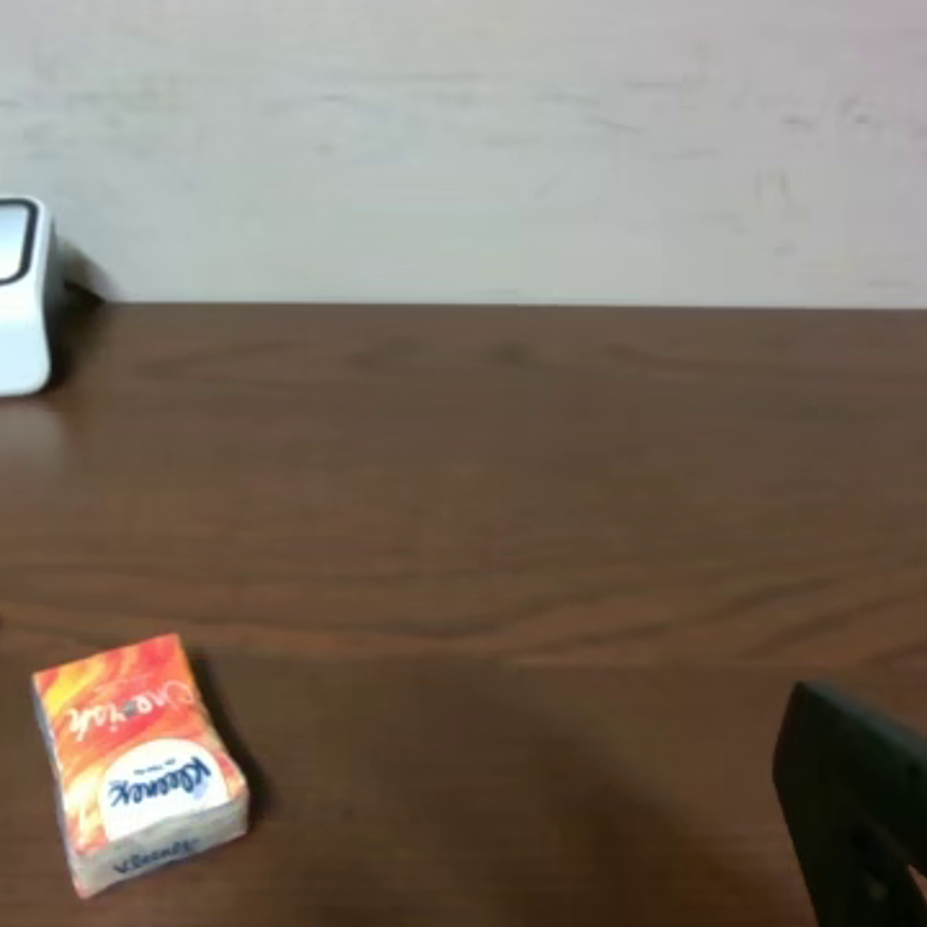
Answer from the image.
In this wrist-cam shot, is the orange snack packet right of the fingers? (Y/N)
N.

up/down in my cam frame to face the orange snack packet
It's down.

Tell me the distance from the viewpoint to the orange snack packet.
Roughly 24.2 cm.

